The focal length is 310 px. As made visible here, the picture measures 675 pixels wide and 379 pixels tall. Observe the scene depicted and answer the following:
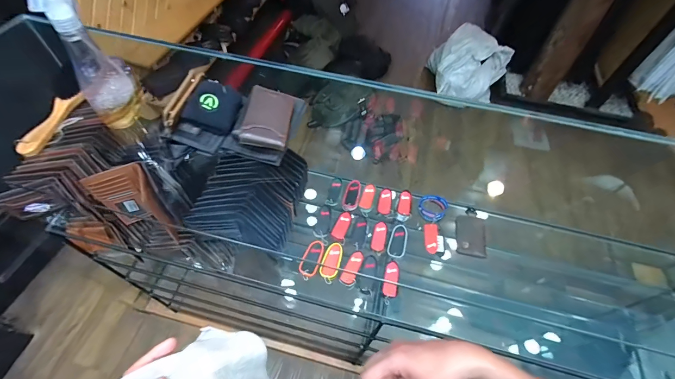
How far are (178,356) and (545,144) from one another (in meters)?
2.402

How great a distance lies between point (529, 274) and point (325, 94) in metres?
1.566

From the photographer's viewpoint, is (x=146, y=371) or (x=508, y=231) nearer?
(x=146, y=371)

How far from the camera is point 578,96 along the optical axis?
2224 millimetres

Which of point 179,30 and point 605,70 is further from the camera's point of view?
point 605,70

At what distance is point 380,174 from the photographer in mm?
2069

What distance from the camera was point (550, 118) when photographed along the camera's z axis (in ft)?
1.981

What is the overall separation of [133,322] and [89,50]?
1.351 meters

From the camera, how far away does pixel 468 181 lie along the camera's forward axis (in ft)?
6.642

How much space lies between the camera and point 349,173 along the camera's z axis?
212.9 centimetres

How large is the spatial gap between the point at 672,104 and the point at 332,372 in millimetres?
2500

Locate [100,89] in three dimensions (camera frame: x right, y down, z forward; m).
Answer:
(-0.368, -0.156, 0.489)

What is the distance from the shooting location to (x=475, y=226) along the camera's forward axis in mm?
774

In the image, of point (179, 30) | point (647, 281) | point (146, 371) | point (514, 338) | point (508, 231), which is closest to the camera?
point (146, 371)

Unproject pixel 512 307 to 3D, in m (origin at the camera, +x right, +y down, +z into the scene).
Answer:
(0.712, 0.482, 1.281)

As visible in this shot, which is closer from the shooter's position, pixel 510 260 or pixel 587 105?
pixel 510 260

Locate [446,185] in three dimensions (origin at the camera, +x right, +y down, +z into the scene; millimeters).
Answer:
(721, -23, 2081)

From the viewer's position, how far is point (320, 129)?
7.369 ft

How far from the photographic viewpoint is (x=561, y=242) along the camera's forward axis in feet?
4.493

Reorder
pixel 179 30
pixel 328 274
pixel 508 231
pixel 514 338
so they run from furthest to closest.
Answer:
1. pixel 179 30
2. pixel 508 231
3. pixel 514 338
4. pixel 328 274

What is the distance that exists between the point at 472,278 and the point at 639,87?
5.849 feet

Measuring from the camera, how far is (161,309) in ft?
4.618

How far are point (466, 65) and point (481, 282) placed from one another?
5.183 ft
